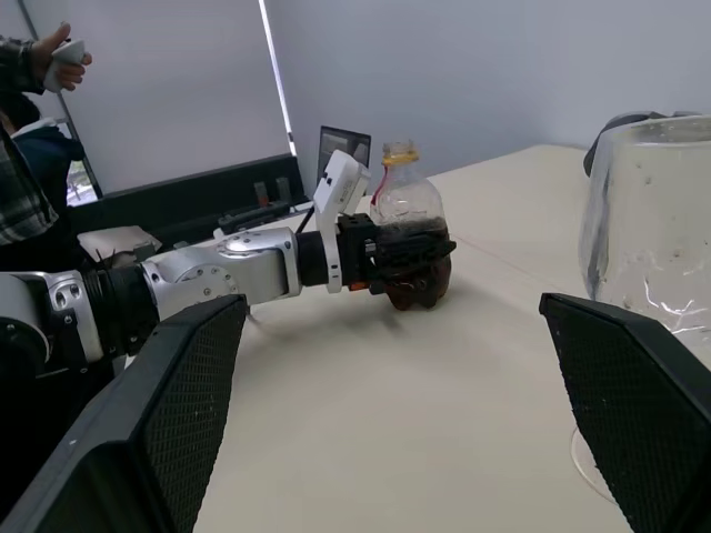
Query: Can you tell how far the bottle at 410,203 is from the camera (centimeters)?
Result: 38.9 cm
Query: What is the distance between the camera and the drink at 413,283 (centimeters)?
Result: 40.6 cm
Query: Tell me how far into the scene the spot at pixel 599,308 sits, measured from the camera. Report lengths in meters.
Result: 0.084 m
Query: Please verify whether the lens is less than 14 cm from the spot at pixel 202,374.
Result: yes
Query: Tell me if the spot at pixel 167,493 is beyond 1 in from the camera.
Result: yes
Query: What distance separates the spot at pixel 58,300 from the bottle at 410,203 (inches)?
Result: 10.9 in
